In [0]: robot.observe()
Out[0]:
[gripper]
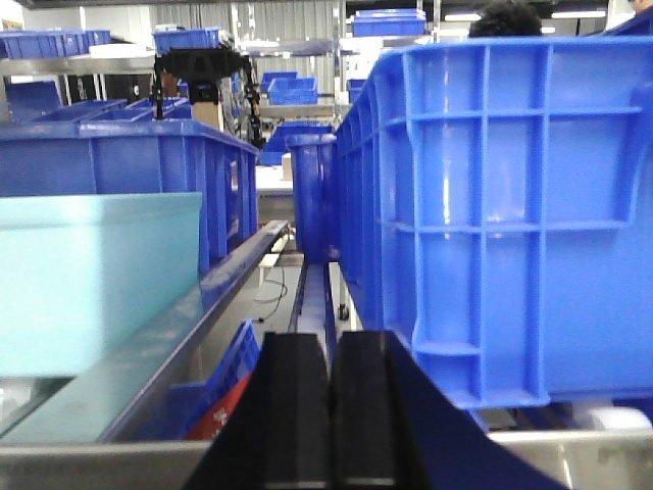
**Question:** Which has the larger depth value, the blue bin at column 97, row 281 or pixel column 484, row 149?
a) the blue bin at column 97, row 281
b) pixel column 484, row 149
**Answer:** a

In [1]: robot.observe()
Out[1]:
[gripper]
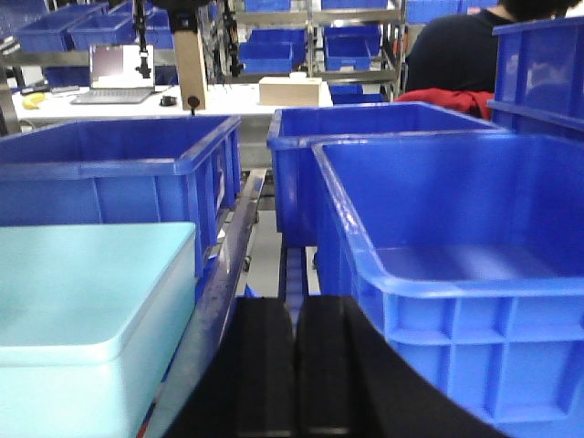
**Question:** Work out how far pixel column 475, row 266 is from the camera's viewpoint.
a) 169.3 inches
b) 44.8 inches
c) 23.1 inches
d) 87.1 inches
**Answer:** c

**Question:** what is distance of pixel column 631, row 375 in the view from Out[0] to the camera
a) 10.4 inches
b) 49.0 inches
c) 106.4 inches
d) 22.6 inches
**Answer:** a

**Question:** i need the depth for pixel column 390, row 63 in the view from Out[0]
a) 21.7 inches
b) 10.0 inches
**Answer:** b

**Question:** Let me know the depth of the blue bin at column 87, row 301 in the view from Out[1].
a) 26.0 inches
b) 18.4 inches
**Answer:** b

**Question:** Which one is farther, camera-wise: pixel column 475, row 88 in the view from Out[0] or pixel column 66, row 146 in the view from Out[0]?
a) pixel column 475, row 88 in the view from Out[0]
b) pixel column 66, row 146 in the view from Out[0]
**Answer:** b

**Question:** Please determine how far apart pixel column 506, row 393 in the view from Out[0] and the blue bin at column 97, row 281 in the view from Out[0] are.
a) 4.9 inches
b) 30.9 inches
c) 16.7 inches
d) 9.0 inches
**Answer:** d

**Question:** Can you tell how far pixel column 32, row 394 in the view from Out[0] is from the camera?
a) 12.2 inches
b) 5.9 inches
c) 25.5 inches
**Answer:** a

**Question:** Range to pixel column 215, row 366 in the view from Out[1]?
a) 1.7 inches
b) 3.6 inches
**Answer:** b

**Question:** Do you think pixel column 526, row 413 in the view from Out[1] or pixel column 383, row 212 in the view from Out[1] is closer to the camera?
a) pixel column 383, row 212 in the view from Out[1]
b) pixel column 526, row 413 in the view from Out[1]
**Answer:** b

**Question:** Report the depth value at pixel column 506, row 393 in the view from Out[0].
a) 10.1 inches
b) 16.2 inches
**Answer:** a

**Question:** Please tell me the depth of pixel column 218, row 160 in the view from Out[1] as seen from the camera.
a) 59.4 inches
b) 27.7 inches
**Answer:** b

